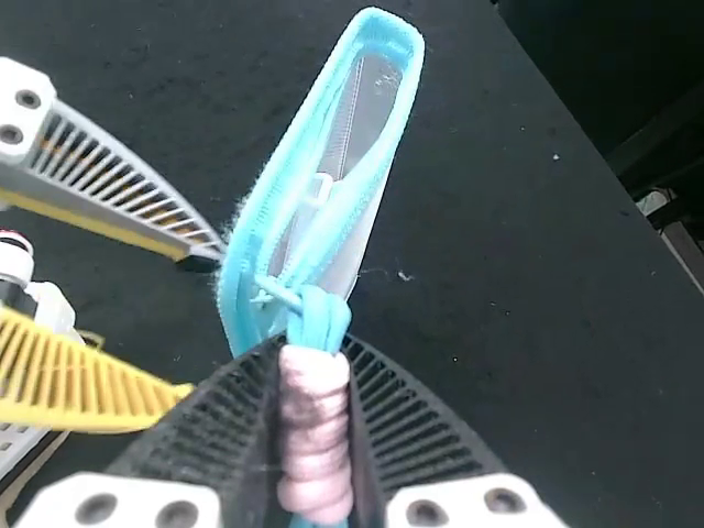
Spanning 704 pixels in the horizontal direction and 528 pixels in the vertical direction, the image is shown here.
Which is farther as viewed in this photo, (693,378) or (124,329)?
(693,378)

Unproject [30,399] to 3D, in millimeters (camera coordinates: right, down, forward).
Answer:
(-67, 30, 106)

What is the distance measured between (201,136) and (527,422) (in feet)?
1.031

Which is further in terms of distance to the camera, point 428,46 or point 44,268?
point 428,46

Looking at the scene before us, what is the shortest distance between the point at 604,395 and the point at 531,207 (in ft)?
0.528

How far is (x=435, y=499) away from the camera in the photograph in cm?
7.7

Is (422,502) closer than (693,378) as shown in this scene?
Yes

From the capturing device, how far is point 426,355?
1.163 feet

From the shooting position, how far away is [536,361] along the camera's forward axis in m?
0.376

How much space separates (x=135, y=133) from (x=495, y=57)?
0.342 meters

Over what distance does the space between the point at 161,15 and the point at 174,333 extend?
26.1 centimetres

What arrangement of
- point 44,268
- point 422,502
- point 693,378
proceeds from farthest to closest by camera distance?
point 693,378 → point 44,268 → point 422,502

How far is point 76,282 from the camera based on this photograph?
0.310m

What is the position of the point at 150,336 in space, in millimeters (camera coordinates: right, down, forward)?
(-121, 49, 310)

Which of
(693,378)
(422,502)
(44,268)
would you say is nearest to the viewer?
(422,502)

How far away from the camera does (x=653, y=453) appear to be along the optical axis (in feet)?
1.223

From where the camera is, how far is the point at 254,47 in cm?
41.6

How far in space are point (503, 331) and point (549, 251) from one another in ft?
0.295

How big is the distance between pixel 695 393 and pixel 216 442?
1.465ft

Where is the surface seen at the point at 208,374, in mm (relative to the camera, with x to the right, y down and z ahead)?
(-86, 73, 311)

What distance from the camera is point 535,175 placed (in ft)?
1.467

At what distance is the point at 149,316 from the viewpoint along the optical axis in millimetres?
315

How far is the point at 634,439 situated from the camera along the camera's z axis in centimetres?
37.3
